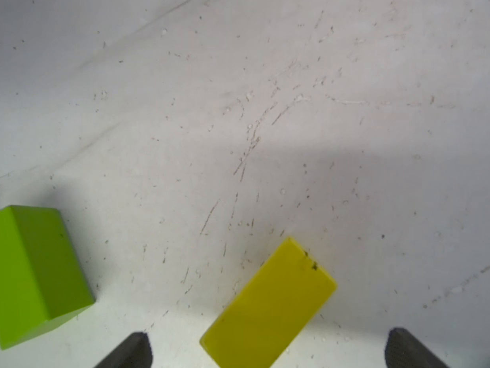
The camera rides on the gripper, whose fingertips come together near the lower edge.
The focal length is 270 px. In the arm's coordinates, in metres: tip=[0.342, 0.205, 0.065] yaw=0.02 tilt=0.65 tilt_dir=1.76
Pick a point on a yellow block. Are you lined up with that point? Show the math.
Yellow block: pixel (268, 314)
Spot straight below the gripper: (272, 326)
Gap right in the picture ≈ -0.003 m
Gap up in the picture ≈ 0.004 m
Picture right, in the arm's axes = (cos(yaw), sin(yaw)) = (cos(0.02), sin(0.02)) = (1.000, 0.020)
Picture up, in the arm's axes = (-sin(yaw), cos(yaw)) = (-0.020, 1.000)
Move = gap right · picture right + gap up · picture up = -0.003 · (1.000, 0.020) + 0.004 · (-0.020, 1.000) = (-0.003, 0.004) m
Target = tip + move = (0.342, 0.205) + (-0.003, 0.004) = (0.339, 0.209) m
Distance to move = √((-0.003)² + 0.004²) = 0.005 m
Lined up (within 0.02 m)? 0.005 < 0.02, so yes
